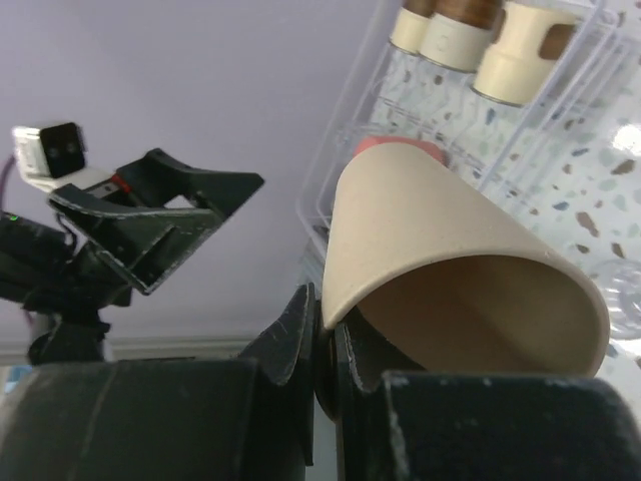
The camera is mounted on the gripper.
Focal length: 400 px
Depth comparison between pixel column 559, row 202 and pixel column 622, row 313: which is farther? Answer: pixel column 559, row 202
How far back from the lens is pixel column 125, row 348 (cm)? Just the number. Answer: 75.9
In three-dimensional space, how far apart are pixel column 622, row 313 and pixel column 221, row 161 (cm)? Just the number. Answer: 60.0
